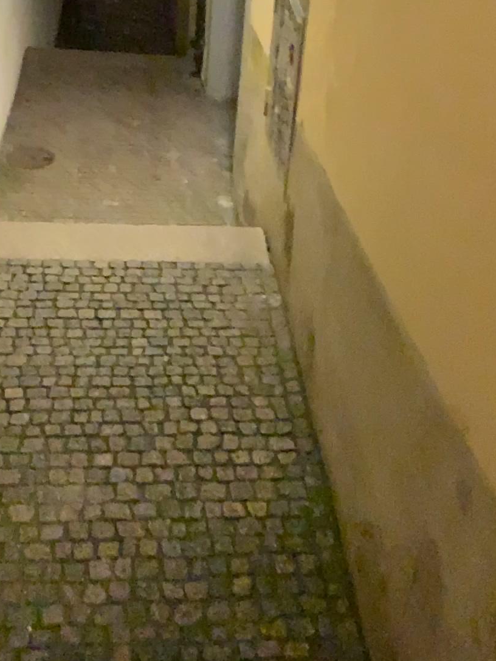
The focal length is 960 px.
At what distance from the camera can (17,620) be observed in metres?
2.34

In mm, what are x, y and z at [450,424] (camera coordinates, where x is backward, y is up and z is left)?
(-1776, -172, -371)

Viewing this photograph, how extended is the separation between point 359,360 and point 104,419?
99 centimetres

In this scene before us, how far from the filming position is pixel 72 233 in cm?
410

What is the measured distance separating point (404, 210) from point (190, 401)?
1.32 metres

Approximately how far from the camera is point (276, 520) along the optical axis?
2734 millimetres

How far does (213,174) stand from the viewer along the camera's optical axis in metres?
4.88

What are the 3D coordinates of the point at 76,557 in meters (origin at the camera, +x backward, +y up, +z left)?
(-2.55, -0.59, 0.45)

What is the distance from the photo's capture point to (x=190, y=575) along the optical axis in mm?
2529

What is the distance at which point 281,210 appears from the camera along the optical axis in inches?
150

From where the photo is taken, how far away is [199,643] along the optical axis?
2266 millimetres

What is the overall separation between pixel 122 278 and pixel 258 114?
1043 mm

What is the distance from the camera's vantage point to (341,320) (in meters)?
2.63

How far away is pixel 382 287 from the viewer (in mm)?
2218

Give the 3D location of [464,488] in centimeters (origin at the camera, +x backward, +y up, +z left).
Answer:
(-171, -28, -38)
